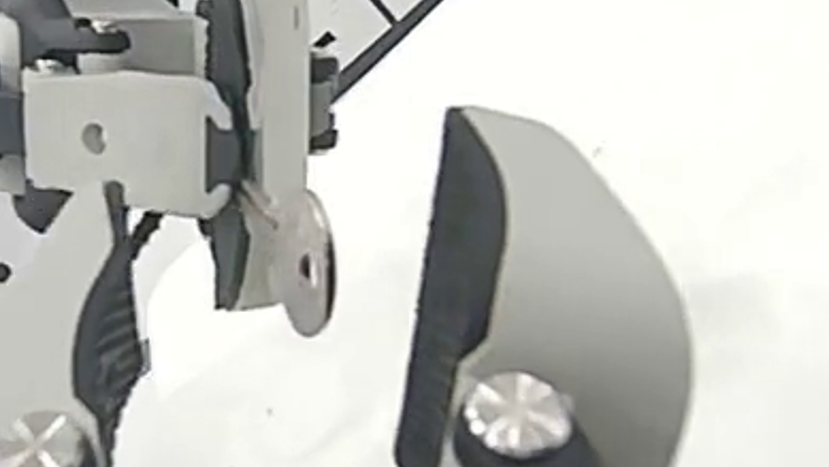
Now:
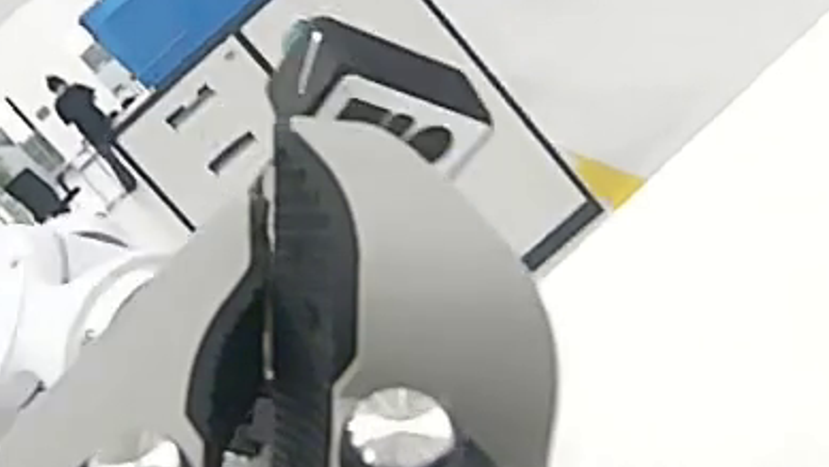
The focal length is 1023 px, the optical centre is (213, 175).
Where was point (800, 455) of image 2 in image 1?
[738, 120]
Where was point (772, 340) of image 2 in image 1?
[714, 10]
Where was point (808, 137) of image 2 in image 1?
out of view
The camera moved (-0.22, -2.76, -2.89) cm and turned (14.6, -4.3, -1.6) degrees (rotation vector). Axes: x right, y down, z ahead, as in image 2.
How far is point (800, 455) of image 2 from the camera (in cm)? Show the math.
Match in image 1: (738, 120)
Lens distortion: too large to triangulate
Estimated depth ≈ 37.3 cm
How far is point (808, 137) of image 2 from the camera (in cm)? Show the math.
Match in image 1: out of view, so can't triangulate
Estimated depth ≈ 53.2 cm
